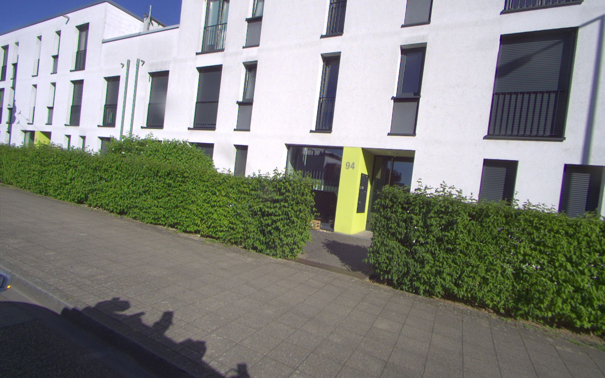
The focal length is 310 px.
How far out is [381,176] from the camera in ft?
38.6

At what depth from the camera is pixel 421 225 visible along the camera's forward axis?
462 cm

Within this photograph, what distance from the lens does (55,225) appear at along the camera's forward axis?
6414 millimetres

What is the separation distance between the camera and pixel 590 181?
664 cm

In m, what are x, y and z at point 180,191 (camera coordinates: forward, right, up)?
(7.04, -2.79, 0.13)

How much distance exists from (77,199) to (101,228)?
377 centimetres

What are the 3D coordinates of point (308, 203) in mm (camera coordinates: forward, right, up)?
(6006, 88, -111)

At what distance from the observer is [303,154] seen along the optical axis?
37.7 ft

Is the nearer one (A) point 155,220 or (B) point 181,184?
(B) point 181,184

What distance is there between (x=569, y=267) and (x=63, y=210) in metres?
10.7

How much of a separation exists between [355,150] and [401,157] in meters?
1.64

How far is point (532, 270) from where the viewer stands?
403cm

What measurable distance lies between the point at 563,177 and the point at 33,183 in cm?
1528

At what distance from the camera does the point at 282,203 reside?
5713 millimetres

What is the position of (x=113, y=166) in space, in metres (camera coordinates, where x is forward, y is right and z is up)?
(8.08, -4.95, 0.78)

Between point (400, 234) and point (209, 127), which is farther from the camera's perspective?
point (209, 127)

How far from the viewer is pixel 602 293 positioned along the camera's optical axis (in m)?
3.70

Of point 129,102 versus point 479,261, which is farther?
point 129,102

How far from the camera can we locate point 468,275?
14.3 feet

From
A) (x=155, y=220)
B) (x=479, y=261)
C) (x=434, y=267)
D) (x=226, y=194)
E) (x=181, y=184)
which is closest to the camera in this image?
(x=479, y=261)

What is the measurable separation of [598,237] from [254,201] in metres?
5.08

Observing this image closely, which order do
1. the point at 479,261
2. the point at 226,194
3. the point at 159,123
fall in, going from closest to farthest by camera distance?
the point at 479,261
the point at 226,194
the point at 159,123

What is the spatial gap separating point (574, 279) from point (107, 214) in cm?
965
